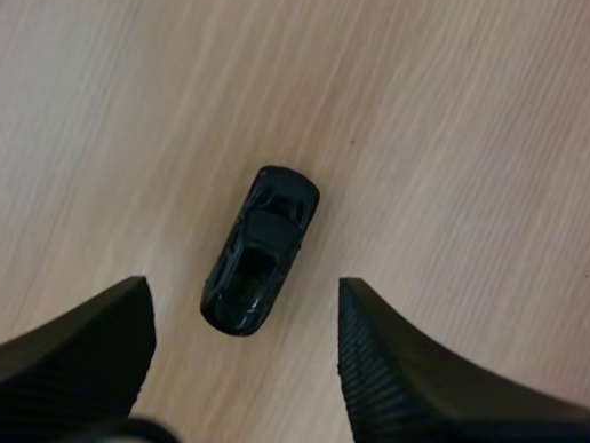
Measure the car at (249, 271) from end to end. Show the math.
Actual span ≈ 7.4 cm
Edge pixels: (221, 331), (297, 172)
Span in pixels = √((297 - 221)² + (331 - 172)²) = 176 px
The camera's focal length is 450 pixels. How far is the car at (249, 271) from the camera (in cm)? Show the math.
Depth = focal length × actual span / span in pixels = 450 × 7.4 / 176 = 18.9 cm
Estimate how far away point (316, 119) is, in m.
0.212
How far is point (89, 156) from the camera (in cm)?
20.2
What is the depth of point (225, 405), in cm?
21.1
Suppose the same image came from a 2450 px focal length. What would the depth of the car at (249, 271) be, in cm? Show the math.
Depth = focal length × actual span / span in pixels = 2450 × 7.4 / 176 = 103.0 cm
